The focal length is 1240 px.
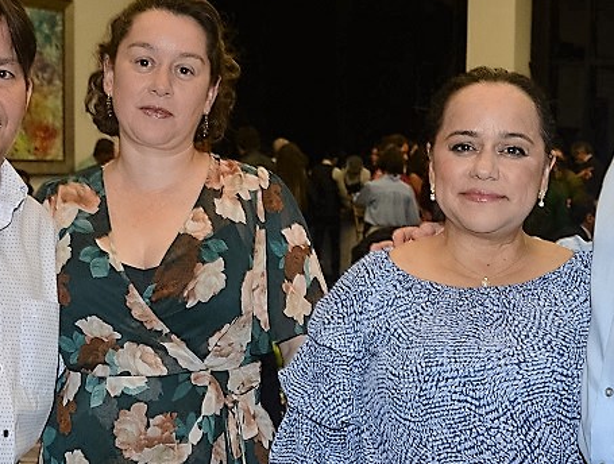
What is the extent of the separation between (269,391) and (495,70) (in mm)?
1343

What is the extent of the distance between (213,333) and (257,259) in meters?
0.18

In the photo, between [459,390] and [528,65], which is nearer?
[459,390]

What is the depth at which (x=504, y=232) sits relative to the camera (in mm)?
2172

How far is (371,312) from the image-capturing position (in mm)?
2158

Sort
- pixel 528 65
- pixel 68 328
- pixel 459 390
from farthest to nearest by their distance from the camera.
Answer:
pixel 528 65, pixel 68 328, pixel 459 390

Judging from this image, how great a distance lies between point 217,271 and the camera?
2.46 meters

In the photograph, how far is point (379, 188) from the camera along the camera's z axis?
11173 millimetres

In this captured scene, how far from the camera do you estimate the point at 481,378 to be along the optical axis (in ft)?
6.61

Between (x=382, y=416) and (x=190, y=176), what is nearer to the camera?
(x=382, y=416)

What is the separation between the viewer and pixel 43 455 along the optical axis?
7.87ft

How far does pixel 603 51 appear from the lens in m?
15.1

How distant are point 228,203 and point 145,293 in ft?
0.87

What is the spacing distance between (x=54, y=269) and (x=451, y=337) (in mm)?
793

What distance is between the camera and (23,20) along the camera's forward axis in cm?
230

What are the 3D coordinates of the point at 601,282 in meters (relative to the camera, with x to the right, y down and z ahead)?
(0.46, 0.08, 1.93)

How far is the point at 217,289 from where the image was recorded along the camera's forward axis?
2.45 metres

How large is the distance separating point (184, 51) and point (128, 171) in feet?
0.89

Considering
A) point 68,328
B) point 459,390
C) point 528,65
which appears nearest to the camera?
point 459,390

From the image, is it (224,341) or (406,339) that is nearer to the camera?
(406,339)

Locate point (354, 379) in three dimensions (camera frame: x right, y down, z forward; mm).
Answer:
(83, 261, 2185)

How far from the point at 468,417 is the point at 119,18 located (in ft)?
3.89

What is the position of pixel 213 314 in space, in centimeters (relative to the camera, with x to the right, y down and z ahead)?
(-18, 16, 244)
